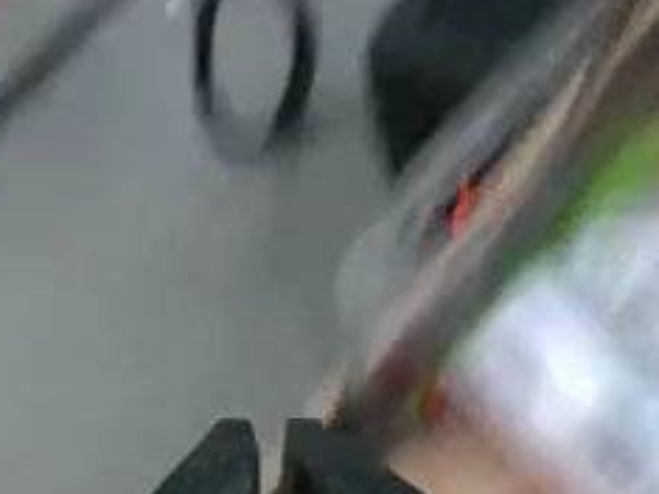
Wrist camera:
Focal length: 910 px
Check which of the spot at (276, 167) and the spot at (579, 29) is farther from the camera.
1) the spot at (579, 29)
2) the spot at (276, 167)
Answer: 2) the spot at (276, 167)
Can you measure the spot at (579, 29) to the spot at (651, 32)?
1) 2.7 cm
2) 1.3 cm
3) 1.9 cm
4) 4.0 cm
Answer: 4) 4.0 cm
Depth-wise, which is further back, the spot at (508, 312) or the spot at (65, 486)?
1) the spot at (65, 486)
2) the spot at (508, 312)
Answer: 1) the spot at (65, 486)
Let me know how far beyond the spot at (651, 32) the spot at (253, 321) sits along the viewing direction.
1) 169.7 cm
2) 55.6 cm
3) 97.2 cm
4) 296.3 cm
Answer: 3) 97.2 cm
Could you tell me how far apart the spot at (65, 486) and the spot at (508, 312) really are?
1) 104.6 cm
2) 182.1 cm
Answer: 1) 104.6 cm
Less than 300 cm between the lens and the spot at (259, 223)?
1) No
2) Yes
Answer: 2) Yes
